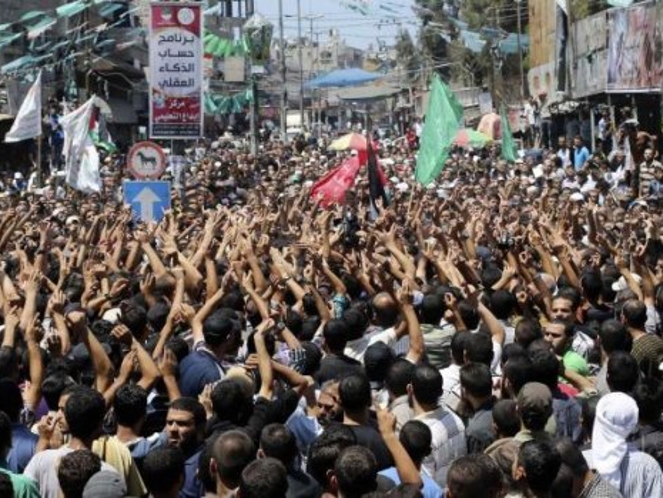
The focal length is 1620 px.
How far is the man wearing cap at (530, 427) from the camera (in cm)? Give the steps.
Opposite edges: (549, 388), (501, 470)
Real size: about 36.7 cm
Size in pixels = sqrt((549 - 501)^2 + (470 - 388)^2) = 95 px
Distance = focal length * real size / size in pixels = 1620 * 36.7 / 95 = 625.8 cm
